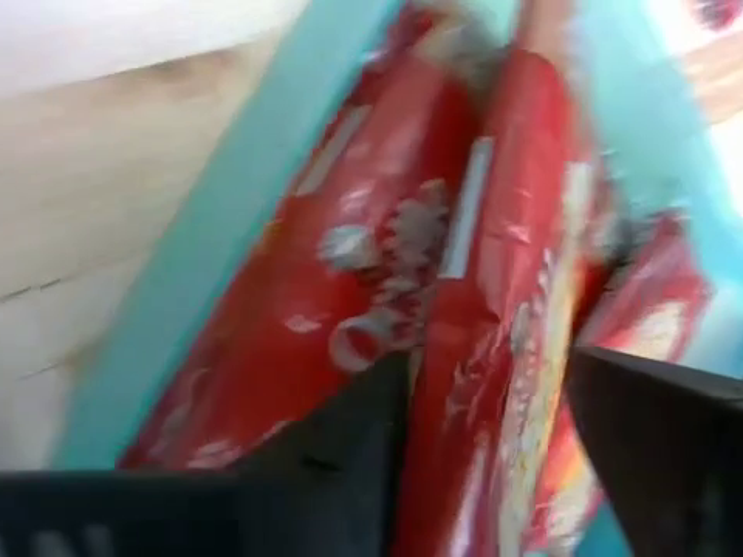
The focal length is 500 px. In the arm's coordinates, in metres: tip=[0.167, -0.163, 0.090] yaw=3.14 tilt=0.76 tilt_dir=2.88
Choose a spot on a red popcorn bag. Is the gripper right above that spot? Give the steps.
Red popcorn bag: pixel (483, 311)
Going straight down, the gripper lands at: (405, 317)
Error right in the image ≈ -0.011 m, ignoring height (the point only appears right of the landing spot because of the viewpoint)
Error up in the image ≈ 0.023 m
Image right, in the arm's axes = (cos(yaw), sin(yaw)) = (cos(3.14), sin(3.14)) = (-1.000, 0.002)
Image up, in the arm's axes = (-sin(yaw), cos(yaw)) = (-0.002, -1.000)
Move = error right × image right + error up × image up = -0.011 × (-1.000, 0.002) + 0.023 × (-0.002, -1.000) = (0.011, -0.023) m
Target = tip + move = (0.167, -0.163) + (0.011, -0.023) = (0.178, -0.186) m
Length of the move = √(0.011² + (-0.023)²) = 0.025 m
Lined up (within 0.02 m)? 0.025 ≥ 0.02, so no
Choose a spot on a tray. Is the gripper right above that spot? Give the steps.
Tray: pixel (220, 263)
Going straight down, the gripper lands at: (405, 317)
Error right in the image ≈ -0.029 m
Error up in the image ≈ 0.009 m
Image right, in the arm's axes = (cos(yaw), sin(yaw)) = (cos(3.14), sin(3.14)) = (-1.000, 0.002)
Image up, in the arm's axes = (-sin(yaw), cos(yaw)) = (-0.002, -1.000)
Move = error right × image right + error up × image up = -0.029 × (-1.000, 0.002) + 0.009 × (-0.002, -1.000) = (0.029, -0.009) m
Target = tip + move = (0.167, -0.163) + (0.029, -0.009) = (0.196, -0.172) m
Length of the move = √(0.029² + (-0.009)²) = 0.030 m
Lined up (within 0.02 m)? 0.030 ≥ 0.02, so no
